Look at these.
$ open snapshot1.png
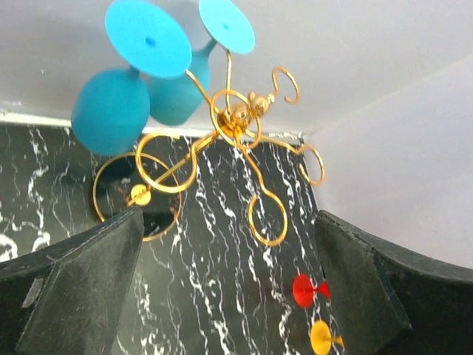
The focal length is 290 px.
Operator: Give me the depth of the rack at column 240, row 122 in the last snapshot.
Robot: About 290 millimetres
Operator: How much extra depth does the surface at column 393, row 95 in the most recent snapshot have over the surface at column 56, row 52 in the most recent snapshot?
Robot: About 354 millimetres
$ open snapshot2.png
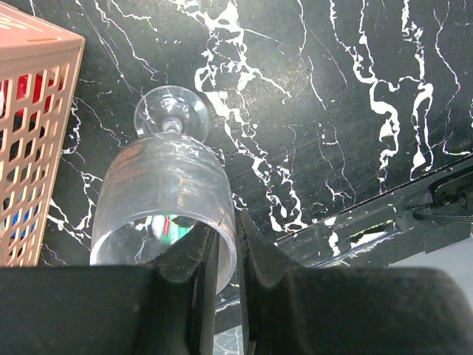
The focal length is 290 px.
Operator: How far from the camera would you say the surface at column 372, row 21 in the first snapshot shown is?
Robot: About 464 millimetres
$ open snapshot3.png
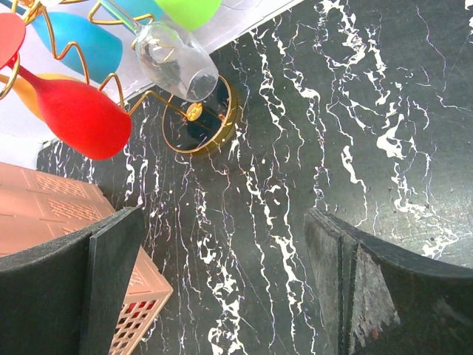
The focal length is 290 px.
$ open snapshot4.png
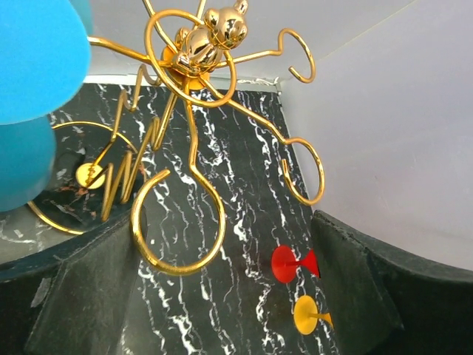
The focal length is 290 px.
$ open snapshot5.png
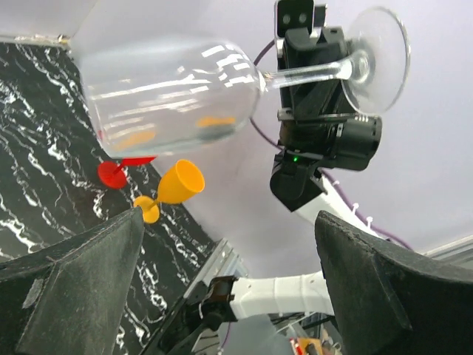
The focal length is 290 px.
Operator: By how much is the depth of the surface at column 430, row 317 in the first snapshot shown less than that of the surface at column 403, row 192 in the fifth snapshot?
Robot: 606 millimetres
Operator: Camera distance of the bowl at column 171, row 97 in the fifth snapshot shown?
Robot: About 143 millimetres
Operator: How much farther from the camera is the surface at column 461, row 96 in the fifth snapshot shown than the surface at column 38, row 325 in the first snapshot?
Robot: 496 millimetres
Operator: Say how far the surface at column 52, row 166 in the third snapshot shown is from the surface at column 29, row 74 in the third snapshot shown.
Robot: About 563 millimetres
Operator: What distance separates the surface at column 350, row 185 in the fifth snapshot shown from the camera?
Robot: About 700 millimetres
